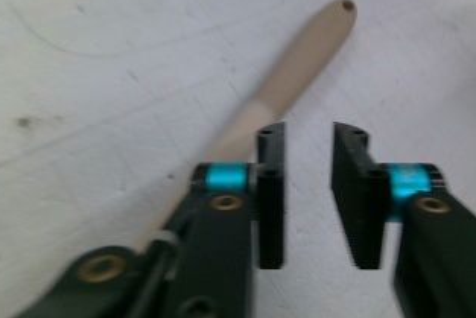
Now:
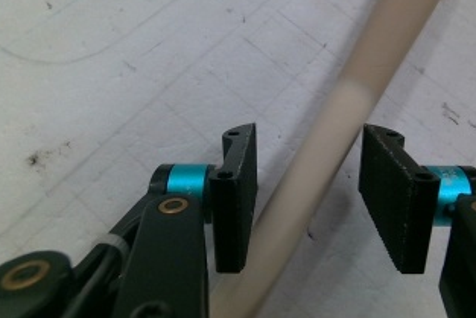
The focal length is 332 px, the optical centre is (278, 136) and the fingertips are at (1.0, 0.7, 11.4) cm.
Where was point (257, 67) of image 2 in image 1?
[234, 108]
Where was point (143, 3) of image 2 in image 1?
[157, 32]
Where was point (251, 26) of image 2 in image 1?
[238, 77]
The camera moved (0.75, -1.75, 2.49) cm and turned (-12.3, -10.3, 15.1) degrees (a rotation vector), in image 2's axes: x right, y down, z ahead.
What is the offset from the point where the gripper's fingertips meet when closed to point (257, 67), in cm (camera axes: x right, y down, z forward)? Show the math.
Same point in image 1: (234, 108)
Lens distortion: small
With the camera's turn undone = (234, 108) rotated by (12.3, 10.3, -15.1) degrees = (277, 40)
Parallax in y = 40 - 67 = -27 px
Pixels from centre = 40 - 136 = -96 px
Depth = (focal length * move down - pixels from centre * move ahead) / parallax = (332 * (-1.75) - (-96) * 2.49) / (-27) = (-581 - (-239.04)) / (-27) = -341.96 / (-27) = 12.7 cm
Right of the camera = (x - centre x) * depth / focal length = (257 - 278) * 12.7 / 332 = -0.8 cm
Down from the camera = (y - centre y) * depth / focal length = (67 - 136) * 12.7 / 332 = -2.6 cm
From the fingertips = (right, down, depth) - fingertips = (-0.8, -2.6, 12.7) - (1.0, 0.7, 11.4) = (-1.8, -3.3, 1.3) cm
Is that point where the fingertips would close? no
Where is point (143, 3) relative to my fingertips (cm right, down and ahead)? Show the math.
Same point in image 1: (157, 32)
Lens distortion: small
With the camera's turn undone = (157, 32) rotated by (12.3, 10.3, -15.1) degrees = (181, -14)
Parallax in x = 181 - 143 = 38 px
Pixels from centre = 181 - 278 = -97 px
Depth = (focal length * move right - pixels from centre * move ahead) / parallax = (332 * 0.75 - (-97) * 2.49) / 38 = (249 - (-241.53)) / 38 = 490.53 / 38 = 12.9 cm
Right of the camera = (x - centre x) * depth / focal length = (143 - 278) * 12.9 / 332 = -5.2 cm
Down from the camera = (y - centre y) * depth / focal length = (3 - 136) * 12.9 / 332 = -5.2 cm
From the fingertips = (right, down, depth) - fingertips = (-5.2, -5.2, 12.9) - (1.0, 0.7, 11.4) = (-6.2, -5.9, 1.5) cm
Is that point where the fingertips would close? no
